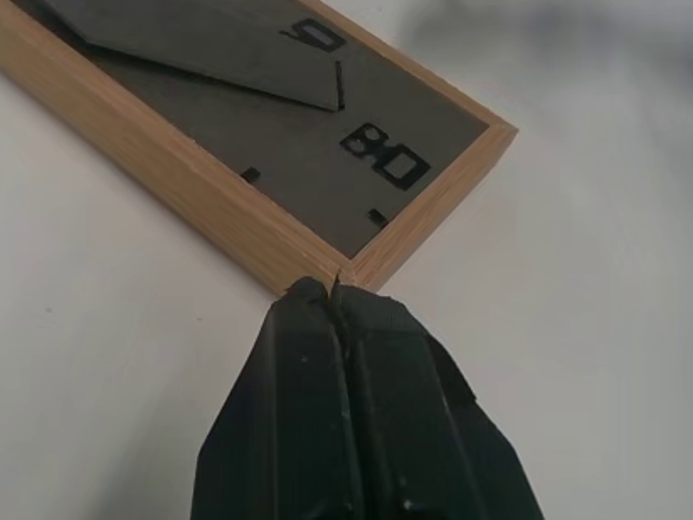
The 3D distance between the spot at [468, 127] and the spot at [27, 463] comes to 17.8 cm.
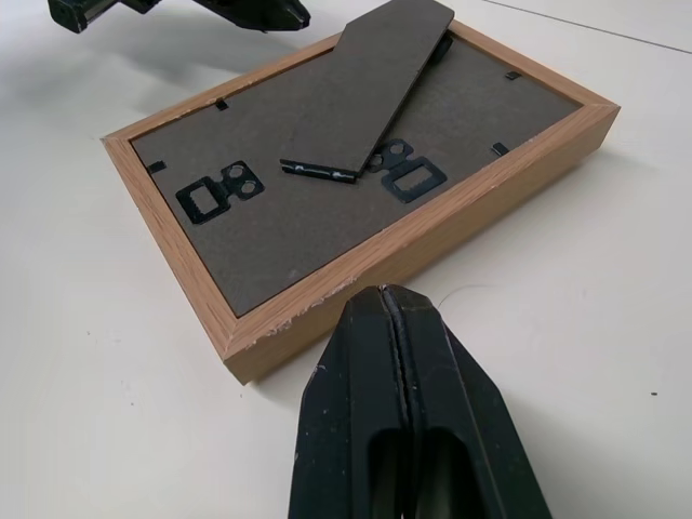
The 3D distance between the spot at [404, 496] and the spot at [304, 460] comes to 1.8 cm.
